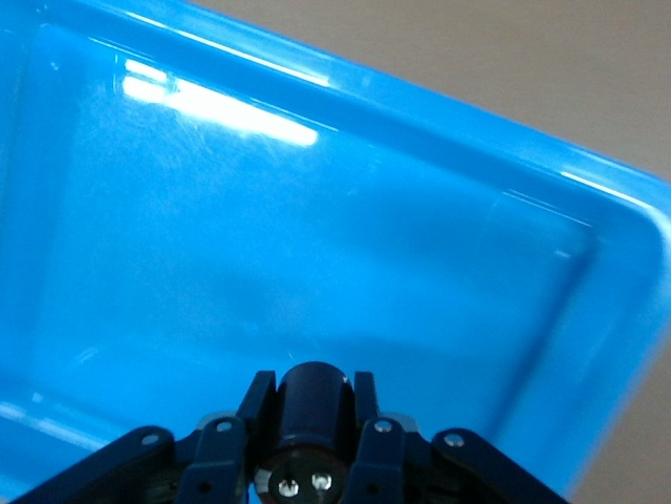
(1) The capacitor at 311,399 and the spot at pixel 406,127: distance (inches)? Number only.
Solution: 4.3
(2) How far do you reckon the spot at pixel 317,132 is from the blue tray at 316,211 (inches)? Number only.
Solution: 1.4
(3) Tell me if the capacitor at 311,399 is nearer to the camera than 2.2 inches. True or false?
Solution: False
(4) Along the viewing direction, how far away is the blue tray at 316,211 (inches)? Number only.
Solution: 7.7
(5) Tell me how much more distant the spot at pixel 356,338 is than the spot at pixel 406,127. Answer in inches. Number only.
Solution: 1.8
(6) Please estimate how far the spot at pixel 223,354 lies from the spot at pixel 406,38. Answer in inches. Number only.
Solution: 7.0
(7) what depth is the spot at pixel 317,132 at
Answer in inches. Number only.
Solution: 7.4
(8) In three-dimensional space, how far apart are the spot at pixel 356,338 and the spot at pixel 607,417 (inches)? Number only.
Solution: 4.6
